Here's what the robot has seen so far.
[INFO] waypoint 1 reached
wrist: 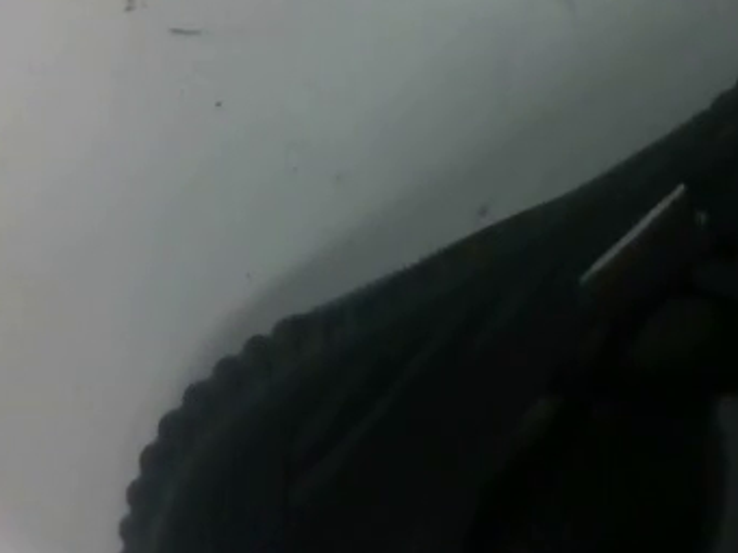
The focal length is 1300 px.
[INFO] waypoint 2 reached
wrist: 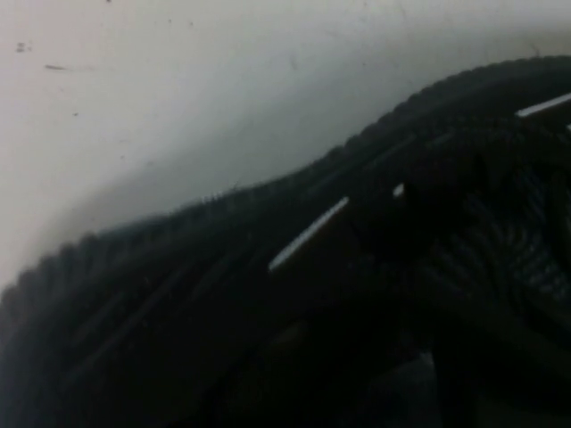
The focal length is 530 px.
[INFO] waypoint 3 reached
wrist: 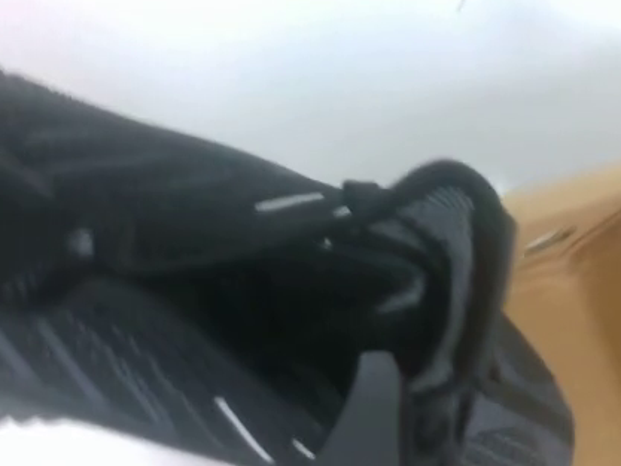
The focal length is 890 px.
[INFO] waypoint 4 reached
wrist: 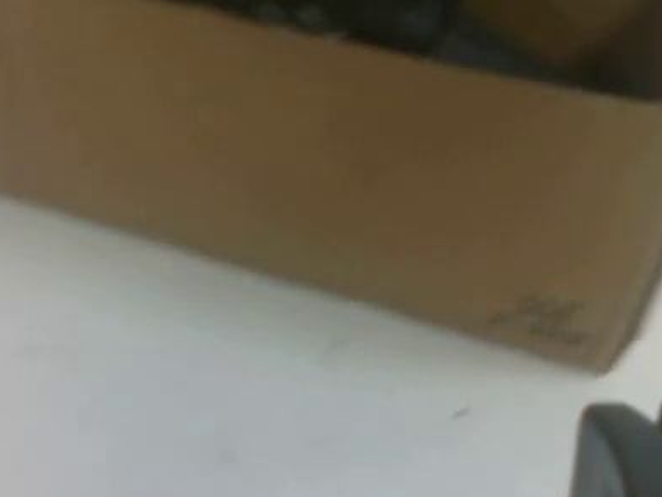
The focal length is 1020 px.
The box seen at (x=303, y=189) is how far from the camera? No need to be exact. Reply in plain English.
Estimated at 0.40 m.
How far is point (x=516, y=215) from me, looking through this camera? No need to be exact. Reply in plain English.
The camera is 0.36 m from point (x=516, y=215).
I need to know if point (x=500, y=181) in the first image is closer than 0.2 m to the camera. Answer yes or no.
no
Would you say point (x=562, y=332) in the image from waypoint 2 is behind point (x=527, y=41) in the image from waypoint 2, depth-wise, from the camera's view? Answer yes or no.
no
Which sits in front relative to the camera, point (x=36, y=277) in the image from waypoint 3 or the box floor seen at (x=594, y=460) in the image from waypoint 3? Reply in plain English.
Point (x=36, y=277) in the image from waypoint 3 is closer to the camera.
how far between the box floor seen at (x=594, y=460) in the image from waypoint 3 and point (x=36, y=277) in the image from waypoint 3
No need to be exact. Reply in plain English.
I'd say 0.37 m.
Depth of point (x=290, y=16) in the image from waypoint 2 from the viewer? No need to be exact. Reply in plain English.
Approximately 0.17 m.
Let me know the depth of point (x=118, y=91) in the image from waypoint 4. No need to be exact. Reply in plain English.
0.42 m, roughly.
